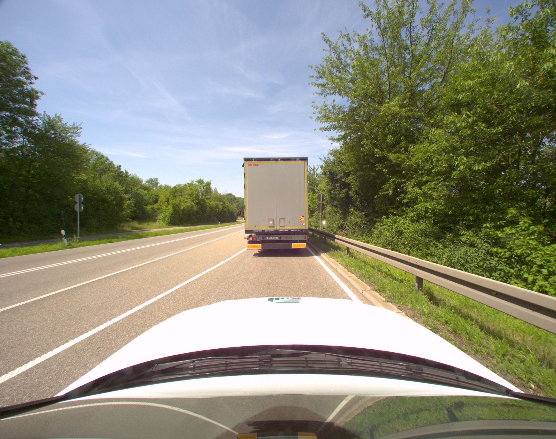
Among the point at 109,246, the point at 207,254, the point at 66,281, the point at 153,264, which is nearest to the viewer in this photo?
the point at 66,281

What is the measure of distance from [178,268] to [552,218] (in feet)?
31.2

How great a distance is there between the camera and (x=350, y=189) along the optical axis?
1472cm

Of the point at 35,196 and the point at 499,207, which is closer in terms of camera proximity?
the point at 499,207

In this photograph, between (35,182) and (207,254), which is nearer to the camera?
(207,254)

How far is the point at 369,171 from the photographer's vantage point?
414 inches

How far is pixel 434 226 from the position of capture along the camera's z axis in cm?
692

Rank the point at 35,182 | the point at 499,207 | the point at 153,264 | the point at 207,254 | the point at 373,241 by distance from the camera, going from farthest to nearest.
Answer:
the point at 35,182 > the point at 373,241 > the point at 207,254 > the point at 153,264 > the point at 499,207

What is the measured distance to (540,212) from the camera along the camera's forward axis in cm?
476

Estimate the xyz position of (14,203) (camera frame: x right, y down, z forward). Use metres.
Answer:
(-20.87, -1.10, 16.22)

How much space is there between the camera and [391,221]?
9.09 m

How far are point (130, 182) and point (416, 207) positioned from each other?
54.3m

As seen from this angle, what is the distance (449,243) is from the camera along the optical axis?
233 inches

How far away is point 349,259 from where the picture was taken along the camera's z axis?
6.82m

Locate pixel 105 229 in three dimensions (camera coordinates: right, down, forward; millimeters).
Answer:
(-21095, 1359, 24864)

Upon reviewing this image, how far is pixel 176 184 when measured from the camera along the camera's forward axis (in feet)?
243

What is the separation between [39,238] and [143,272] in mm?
19008

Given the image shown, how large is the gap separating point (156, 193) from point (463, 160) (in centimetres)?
7909

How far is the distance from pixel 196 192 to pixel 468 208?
182ft

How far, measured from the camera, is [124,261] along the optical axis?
786 cm

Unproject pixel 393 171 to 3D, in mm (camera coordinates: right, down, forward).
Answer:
(4901, -2041, 9148)

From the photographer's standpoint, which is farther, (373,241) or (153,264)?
(373,241)

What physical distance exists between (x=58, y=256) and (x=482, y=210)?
1543cm
